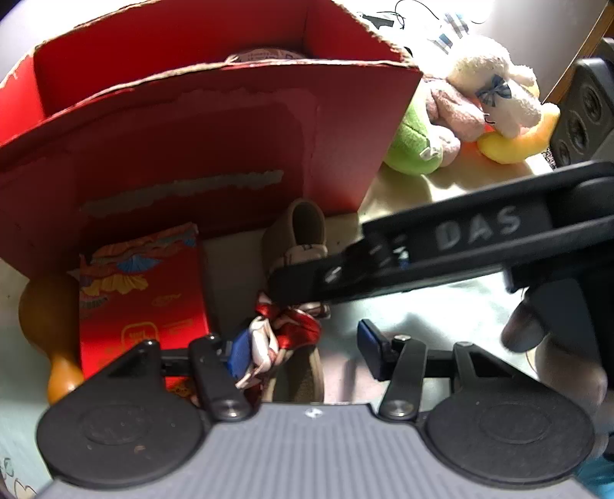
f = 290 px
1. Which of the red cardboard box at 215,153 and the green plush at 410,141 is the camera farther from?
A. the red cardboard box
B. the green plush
B
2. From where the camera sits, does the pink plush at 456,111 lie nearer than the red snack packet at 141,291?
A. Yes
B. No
B
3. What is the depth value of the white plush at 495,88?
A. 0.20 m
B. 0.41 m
A
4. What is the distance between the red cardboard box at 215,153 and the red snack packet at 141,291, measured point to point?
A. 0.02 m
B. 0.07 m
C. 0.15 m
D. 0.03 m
B
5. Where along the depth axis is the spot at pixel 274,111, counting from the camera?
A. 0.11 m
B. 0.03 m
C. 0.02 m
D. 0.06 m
A
